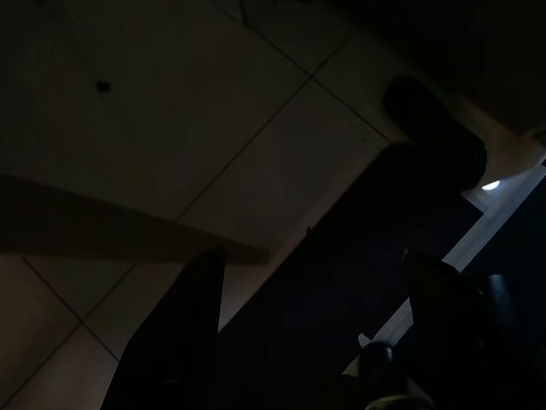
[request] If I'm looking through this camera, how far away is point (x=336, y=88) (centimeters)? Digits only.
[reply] 58.3
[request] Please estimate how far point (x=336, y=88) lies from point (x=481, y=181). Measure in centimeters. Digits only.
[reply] 23.9
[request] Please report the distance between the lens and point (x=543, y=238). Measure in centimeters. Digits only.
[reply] 52.2
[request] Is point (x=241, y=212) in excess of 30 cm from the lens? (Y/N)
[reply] Y.
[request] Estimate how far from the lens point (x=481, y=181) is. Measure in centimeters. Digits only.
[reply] 54.2
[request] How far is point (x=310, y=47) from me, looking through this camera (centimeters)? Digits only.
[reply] 59.3
